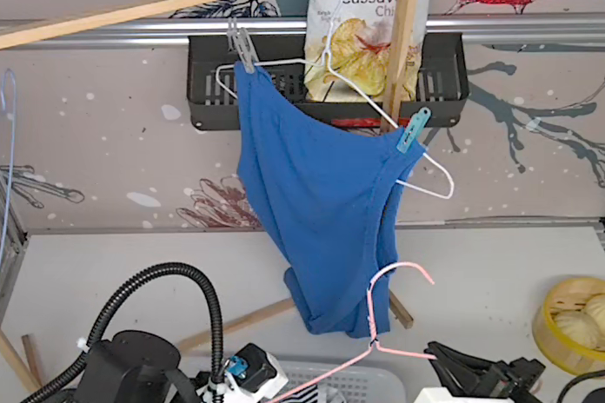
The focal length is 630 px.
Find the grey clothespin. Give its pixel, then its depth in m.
(249, 58), 0.817 m
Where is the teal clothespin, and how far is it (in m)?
(414, 127), 0.708 m
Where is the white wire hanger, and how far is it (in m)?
(327, 56), 0.915 m
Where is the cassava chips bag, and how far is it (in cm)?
(353, 21), 87.1 cm
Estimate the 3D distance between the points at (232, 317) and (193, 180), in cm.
29.7
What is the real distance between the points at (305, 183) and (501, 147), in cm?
51.0
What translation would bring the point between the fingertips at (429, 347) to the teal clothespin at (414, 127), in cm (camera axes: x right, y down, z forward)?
-0.8, -24.3, 4.1
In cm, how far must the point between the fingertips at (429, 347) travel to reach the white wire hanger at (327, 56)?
47.7
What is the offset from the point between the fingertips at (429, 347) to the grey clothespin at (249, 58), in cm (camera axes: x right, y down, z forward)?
-19.8, -35.9, 15.0
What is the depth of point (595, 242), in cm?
122.8
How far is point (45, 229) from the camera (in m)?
1.26
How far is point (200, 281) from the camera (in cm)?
51.6
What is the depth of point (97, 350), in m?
0.48
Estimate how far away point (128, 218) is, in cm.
125.4
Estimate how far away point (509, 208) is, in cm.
127.9
